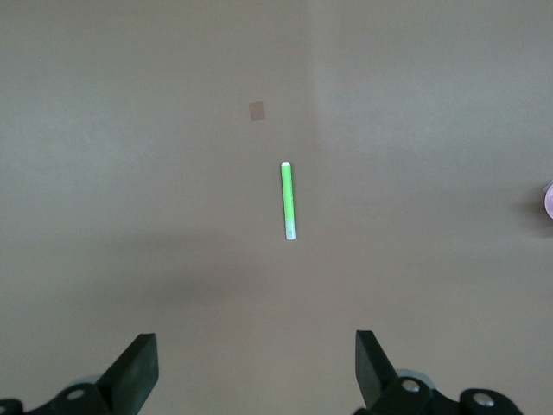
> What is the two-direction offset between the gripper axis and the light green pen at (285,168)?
Right: 2.0cm; up: 9.9cm.
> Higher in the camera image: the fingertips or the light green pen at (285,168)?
The light green pen at (285,168).
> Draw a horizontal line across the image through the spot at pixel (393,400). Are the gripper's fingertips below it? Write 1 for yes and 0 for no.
0.
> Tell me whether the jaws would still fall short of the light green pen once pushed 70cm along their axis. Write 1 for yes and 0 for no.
0
